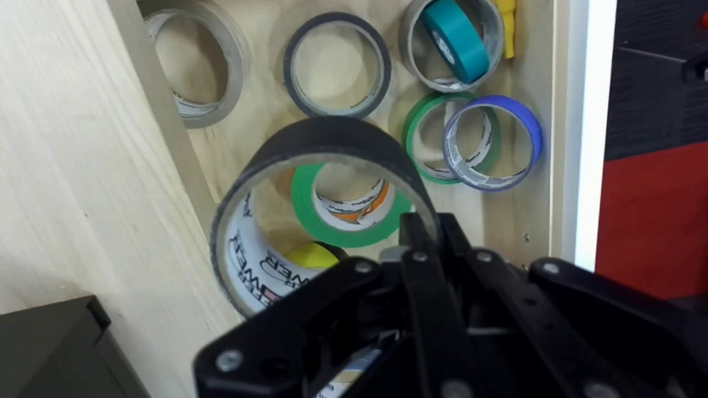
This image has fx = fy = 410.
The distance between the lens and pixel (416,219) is 15.9 cm.
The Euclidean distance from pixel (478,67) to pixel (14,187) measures 32.6 cm.
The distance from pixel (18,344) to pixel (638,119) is 143.9 cm.
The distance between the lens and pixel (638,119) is 119.4 cm.
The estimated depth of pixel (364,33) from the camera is 34.3 cm.
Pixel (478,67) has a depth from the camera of 32.0 cm.
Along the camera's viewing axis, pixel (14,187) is 24.4 cm out.
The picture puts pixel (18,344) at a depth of 24.4 cm.
